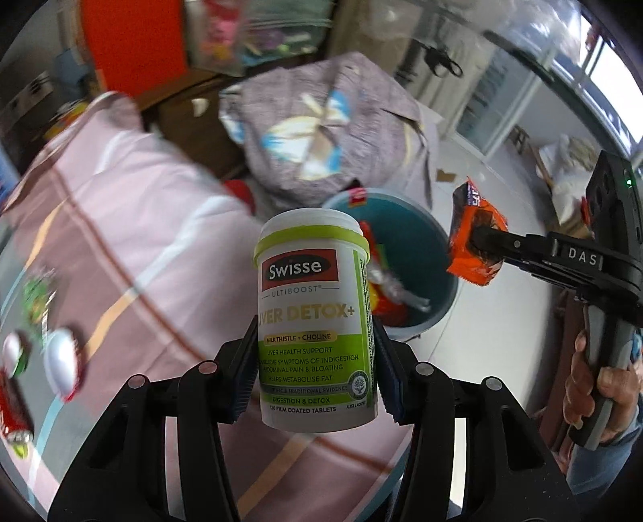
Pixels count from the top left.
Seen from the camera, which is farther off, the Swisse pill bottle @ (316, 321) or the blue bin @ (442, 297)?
the blue bin

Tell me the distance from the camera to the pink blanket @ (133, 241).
21.1 centimetres

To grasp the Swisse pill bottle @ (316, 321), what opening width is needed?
4.4 centimetres

